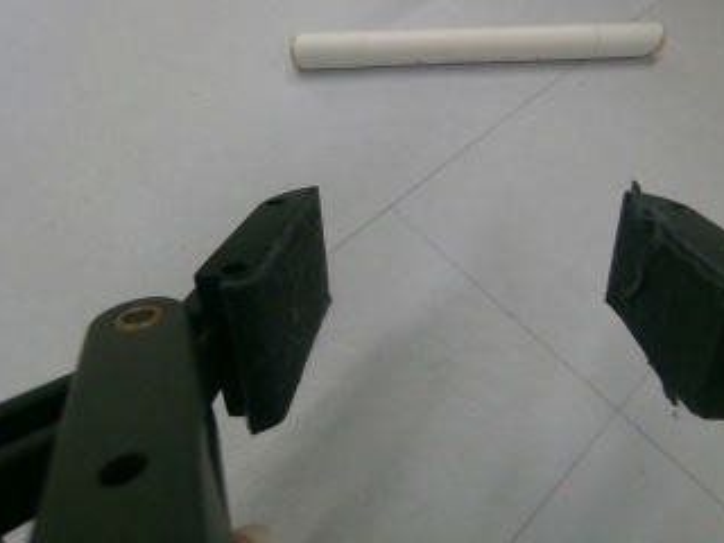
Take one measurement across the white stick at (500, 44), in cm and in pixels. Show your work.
Actual span ≈ 14.3 cm
Opposite edges: (290, 51), (661, 40)
Apparent span = √((661 - 290)² + (51 - 40)²) = 371 px
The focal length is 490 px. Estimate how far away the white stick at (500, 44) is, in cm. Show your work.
Distance from the camera = focal length × actual span / apparent span = 490 × 14.3 / 371 = 18.9 cm
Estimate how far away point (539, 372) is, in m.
0.138
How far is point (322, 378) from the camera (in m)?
0.134
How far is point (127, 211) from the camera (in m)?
0.157
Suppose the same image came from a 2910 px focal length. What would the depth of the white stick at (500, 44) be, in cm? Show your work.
Distance from the camera = focal length × actual span / apparent span = 2910 × 14.3 / 371 = 112.2 cm
